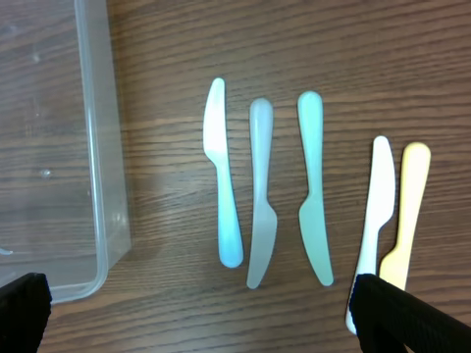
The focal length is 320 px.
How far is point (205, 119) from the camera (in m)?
0.30
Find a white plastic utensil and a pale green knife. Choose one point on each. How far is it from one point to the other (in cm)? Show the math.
White plastic utensil: at (264, 216), depth ≈ 29.4 cm
Pale green knife: at (310, 101), depth ≈ 29.2 cm
Difference across the image ≈ 11.4 cm
Depth difference = 29.4 - 29.2 = 0.2 cm
Total distance = √(difference across the image² + depth difference²) = √(11.4² + 0.2²) = 11.4 cm
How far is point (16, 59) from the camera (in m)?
0.33
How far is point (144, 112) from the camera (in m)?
0.31
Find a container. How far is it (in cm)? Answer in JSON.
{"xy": [0, 81], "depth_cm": 33.0}
